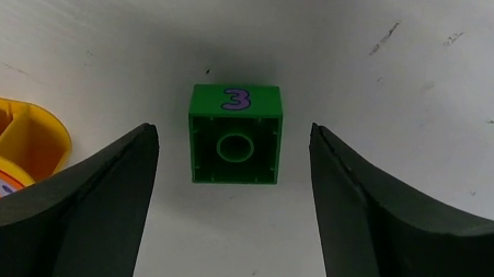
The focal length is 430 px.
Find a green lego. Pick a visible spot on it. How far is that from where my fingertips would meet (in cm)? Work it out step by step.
Where the fingertips would meet: pixel (233, 133), depth ≈ 14.9 cm
Green lego: pixel (234, 119), depth ≈ 15.0 cm
Forward = object depth - fingertip depth = 15.0 - 14.9 = 0.1 cm
Right of the fingertips ≈ 0.1 cm
Down from the fingertips ≈ -0.4 cm
Total distance = √(forward² + right² + down²) = √(0.1² + 0.1² + (-0.4)²) = 0.4 cm
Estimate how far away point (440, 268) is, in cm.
5.2
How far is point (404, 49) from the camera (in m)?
0.159
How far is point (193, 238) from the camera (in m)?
0.211
